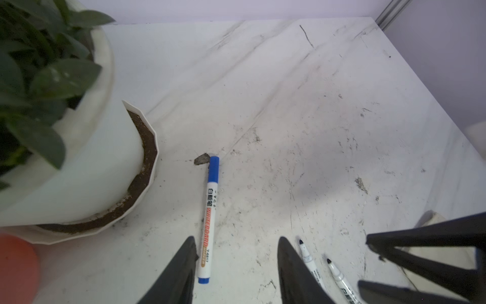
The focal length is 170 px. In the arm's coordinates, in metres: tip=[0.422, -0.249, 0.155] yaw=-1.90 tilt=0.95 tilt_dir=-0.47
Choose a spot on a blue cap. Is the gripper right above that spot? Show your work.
Blue cap: pixel (215, 159)
Spot straight below the gripper: (219, 244)
Offset right in the picture ≈ -0.011 m
Offset up in the picture ≈ 0.098 m
Picture right, in the arm's axes = (cos(yaw), sin(yaw)) = (cos(-1.90), sin(-1.90)) = (-0.323, -0.946)
Picture up, in the arm's axes = (-sin(yaw), cos(yaw)) = (0.946, -0.323)
Move = offset right × picture right + offset up × picture up = -0.011 × (-0.323, -0.946) + 0.098 × (0.946, -0.323) = (0.096, -0.021) m
Goal = tip + move = (0.422, -0.249) + (0.096, -0.021) = (0.518, -0.270) m
Distance to move = √(0.096² + (-0.021)²) = 0.098 m
Lined up (within 0.02 m)? 0.098 ≥ 0.02, so no
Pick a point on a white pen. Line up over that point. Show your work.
White pen: pixel (343, 284)
Spot straight below the gripper: (219, 244)
Offset right in the picture ≈ 0.156 m
Offset up in the picture ≈ -0.043 m
Picture right, in the arm's axes = (cos(yaw), sin(yaw)) = (cos(-1.90), sin(-1.90)) = (-0.323, -0.946)
Picture up, in the arm's axes = (-sin(yaw), cos(yaw)) = (0.946, -0.323)
Move = offset right × picture right + offset up × picture up = 0.156 × (-0.323, -0.946) + (-0.043) × (0.946, -0.323) = (-0.091, -0.134) m
Goal = tip + move = (0.422, -0.249) + (-0.091, -0.134) = (0.331, -0.383) m
Distance to move = √((-0.091)² + (-0.134)²) = 0.162 m
Lined up before the move (within 0.02 m)? 0.162 ≥ 0.02, so no
